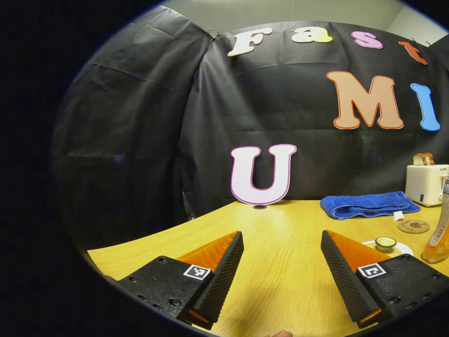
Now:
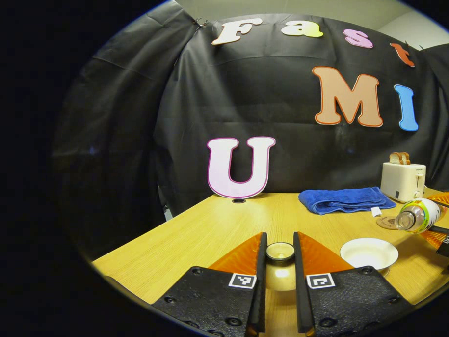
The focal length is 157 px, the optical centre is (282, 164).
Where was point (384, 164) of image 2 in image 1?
[408, 167]
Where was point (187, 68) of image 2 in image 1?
[207, 80]
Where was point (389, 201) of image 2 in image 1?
[413, 205]
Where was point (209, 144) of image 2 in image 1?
[232, 152]
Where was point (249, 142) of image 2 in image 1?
[271, 150]
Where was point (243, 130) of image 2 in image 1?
[265, 138]
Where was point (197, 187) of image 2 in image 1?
[221, 194]
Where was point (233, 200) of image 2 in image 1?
[254, 206]
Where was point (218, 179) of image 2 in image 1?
[240, 186]
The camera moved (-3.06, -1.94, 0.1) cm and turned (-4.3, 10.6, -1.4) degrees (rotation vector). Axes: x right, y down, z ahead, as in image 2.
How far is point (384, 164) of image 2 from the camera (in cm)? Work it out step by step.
Same point in image 1: (408, 167)
Lens distortion: too large to triangulate
Depth ≈ 70.8 cm
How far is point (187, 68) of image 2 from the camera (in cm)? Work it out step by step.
Same point in image 1: (207, 80)
Lens distortion: too large to triangulate
Depth ≈ 59.4 cm
